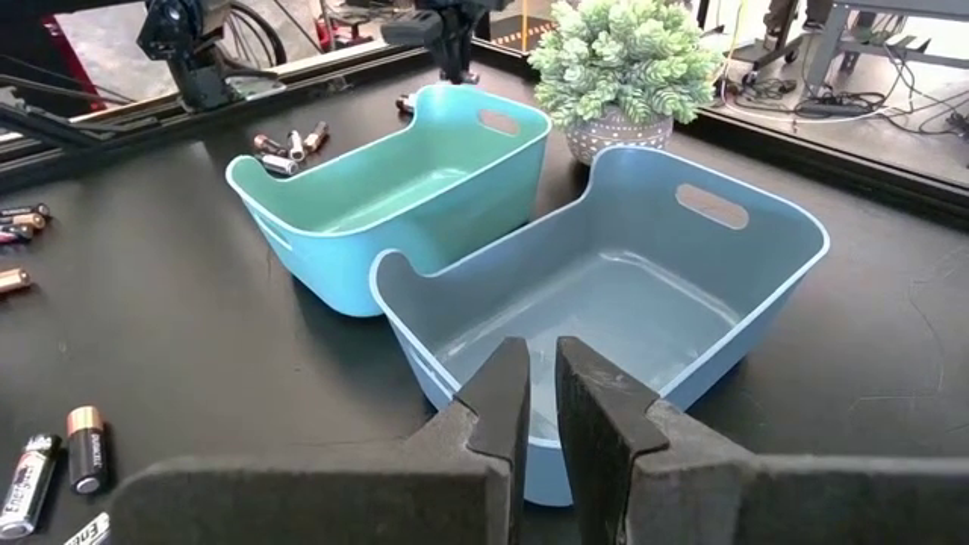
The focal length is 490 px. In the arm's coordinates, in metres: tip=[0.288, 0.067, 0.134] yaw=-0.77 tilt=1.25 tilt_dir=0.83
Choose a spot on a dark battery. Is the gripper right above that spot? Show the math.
Dark battery: at (85, 424)
Where the gripper would land: below the image
Error right in the image ~ -0.232 m
Error up in the image ~ 0.074 m
Image right, in the arm's axes = (cos(yaw), sin(yaw)) = (cos(-0.77), sin(-0.77)) = (0.718, -0.696)
Image up, in the arm's axes = (-sin(yaw), cos(yaw)) = (0.696, 0.718)
Move = error right * image right + error up * image up = -0.232 * (0.718, -0.696) + 0.074 * (0.696, 0.718) = (-0.115, 0.215) m
Goal = tip + move = (0.288, 0.067) + (-0.115, 0.215) = (0.173, 0.282) m
Length of the move = sqrt((-0.115)**2 + 0.215**2) = 0.244 m
Lined up (within 0.02 m)? 0.244 >= 0.02, so no
